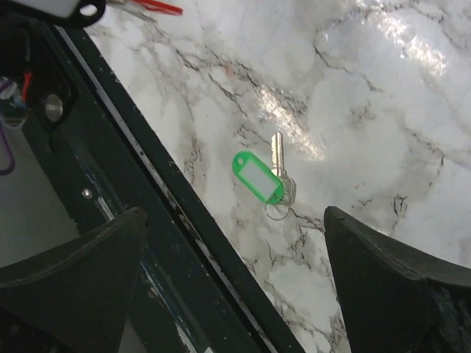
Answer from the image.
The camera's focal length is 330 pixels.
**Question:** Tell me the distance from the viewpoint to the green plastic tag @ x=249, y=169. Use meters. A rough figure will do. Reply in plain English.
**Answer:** Relative to the camera, the green plastic tag @ x=249, y=169 sits at a depth of 0.25m.

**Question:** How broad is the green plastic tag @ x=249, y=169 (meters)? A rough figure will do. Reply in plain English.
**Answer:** The physical width of the green plastic tag @ x=249, y=169 comes out to 0.02m.

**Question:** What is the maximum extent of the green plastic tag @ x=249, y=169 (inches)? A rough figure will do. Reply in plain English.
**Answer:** The object referred to as the green plastic tag @ x=249, y=169 is roughly 2in long.

